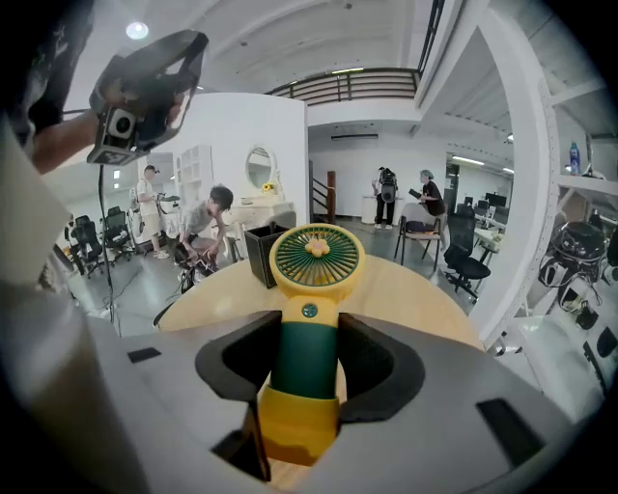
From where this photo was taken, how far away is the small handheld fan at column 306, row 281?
Somewhere near 9 cm.
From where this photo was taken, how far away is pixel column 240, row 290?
Somewhere near 30 cm.
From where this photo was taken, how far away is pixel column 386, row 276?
Somewhere near 33 cm.
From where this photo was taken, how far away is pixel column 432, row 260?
Somewhere near 172 cm.
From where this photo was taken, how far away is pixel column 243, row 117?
Somewhere near 174 cm.
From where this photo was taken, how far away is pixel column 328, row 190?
Somewhere near 314 cm.
